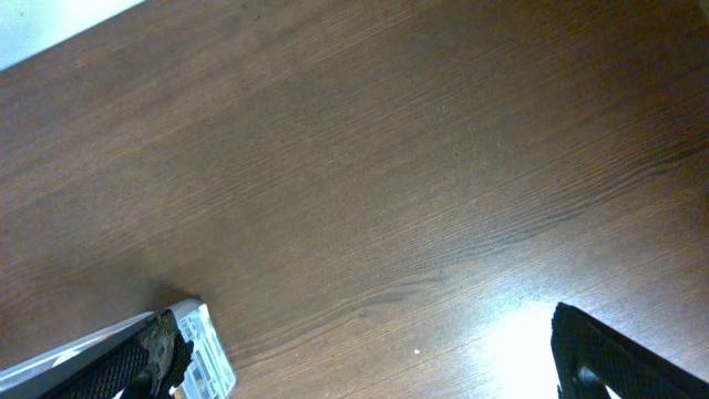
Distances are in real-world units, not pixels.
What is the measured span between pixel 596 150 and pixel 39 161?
618 mm

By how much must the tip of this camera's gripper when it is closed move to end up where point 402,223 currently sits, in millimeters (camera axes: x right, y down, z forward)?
(56, -8, 297)

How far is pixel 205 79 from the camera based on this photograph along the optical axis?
397 mm

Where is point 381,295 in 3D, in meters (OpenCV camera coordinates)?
(0.033, 0.106, 0.392)

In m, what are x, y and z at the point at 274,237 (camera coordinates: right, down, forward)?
(-0.084, 0.043, 0.394)

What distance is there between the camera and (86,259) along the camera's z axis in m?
0.398

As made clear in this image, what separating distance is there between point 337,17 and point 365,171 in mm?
173

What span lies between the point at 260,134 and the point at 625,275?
1.398ft

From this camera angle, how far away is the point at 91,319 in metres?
0.398

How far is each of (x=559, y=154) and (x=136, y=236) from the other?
18.67 inches

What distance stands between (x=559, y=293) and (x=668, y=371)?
14.77 inches

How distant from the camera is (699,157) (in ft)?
1.264

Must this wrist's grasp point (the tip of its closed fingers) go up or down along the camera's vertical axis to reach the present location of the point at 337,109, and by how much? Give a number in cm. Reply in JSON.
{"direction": "up", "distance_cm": 13.2}

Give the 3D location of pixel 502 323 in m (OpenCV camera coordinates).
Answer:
(0.164, 0.136, 0.389)

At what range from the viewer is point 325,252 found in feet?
1.289

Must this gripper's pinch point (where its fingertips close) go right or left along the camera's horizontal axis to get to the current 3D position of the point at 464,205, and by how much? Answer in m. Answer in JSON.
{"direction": "right", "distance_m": 0.123}

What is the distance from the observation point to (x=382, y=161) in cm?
39.2

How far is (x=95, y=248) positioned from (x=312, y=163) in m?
0.261

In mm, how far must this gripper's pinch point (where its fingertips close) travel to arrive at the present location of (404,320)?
318

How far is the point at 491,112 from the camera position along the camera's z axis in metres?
0.390

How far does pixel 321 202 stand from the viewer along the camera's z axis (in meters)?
0.393

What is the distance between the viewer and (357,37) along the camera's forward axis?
39.4 cm
